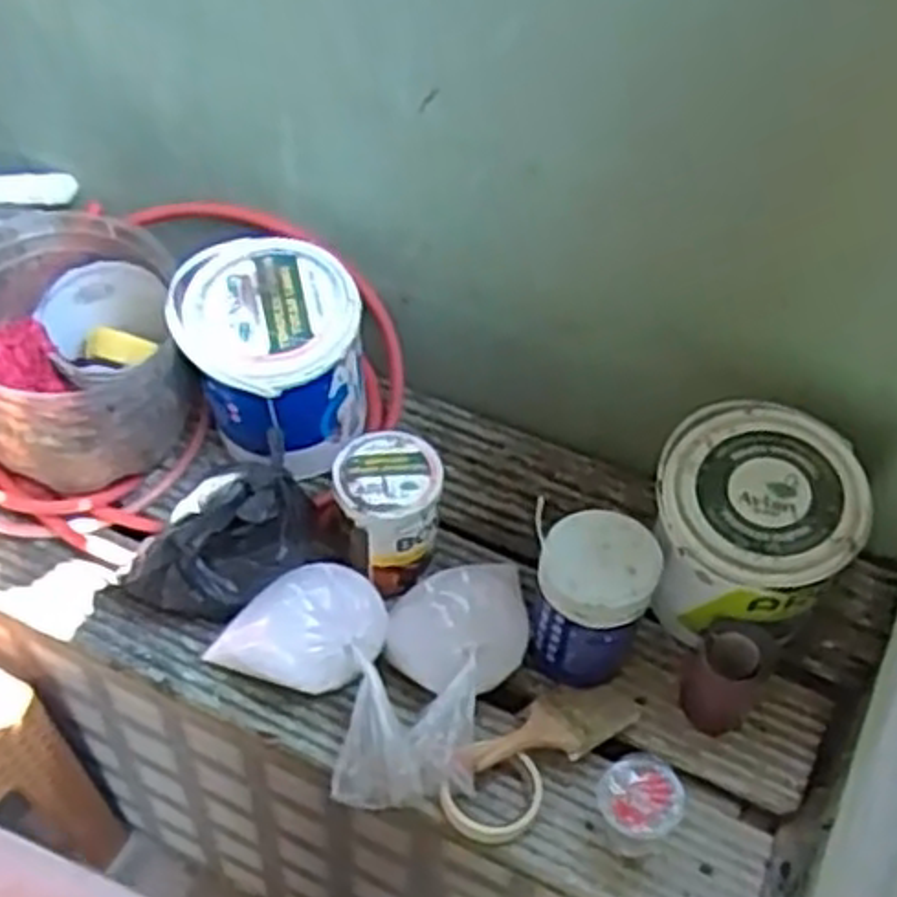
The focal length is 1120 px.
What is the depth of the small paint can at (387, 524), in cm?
115.1
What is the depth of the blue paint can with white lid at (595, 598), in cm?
109.8
